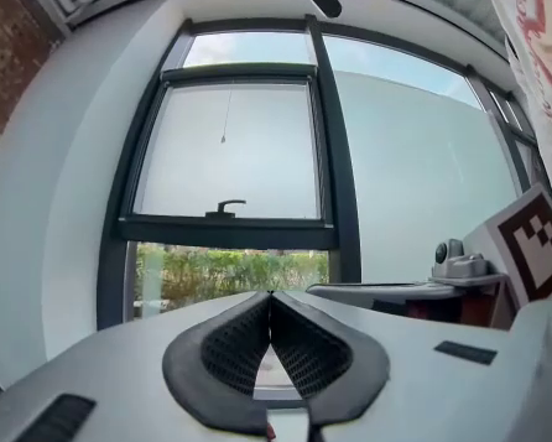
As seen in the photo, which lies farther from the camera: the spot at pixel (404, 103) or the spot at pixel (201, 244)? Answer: the spot at pixel (404, 103)
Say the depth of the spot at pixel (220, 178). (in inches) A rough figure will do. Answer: 29 inches
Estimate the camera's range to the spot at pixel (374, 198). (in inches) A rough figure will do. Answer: 29 inches
